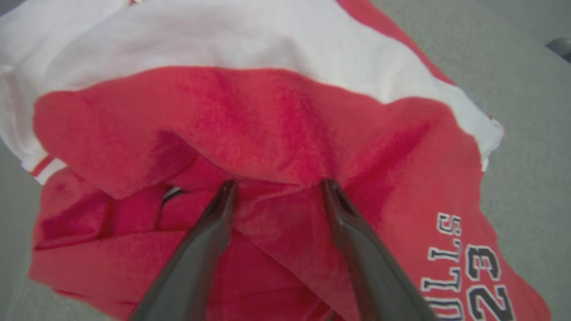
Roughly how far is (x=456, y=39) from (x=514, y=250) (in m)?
0.188

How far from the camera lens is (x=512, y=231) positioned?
0.511 feet

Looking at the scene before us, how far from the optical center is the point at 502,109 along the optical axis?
18.1 cm

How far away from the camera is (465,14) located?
0.689 feet

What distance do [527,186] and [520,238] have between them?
1.74 inches

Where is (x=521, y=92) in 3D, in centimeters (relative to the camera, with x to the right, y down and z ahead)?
(22.2, -7.3, 19.3)

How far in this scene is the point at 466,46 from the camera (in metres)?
0.195

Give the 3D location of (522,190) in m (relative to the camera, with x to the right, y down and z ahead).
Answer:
(0.189, 0.016, 0.165)

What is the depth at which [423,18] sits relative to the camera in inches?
7.63

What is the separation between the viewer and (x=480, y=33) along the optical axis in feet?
0.675

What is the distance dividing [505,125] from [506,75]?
58 mm

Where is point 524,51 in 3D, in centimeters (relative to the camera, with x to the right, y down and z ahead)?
(25.6, -12.7, 21.5)

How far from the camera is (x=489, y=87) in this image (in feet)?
0.609

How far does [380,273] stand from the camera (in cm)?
6.1

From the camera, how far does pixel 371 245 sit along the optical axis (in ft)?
0.223
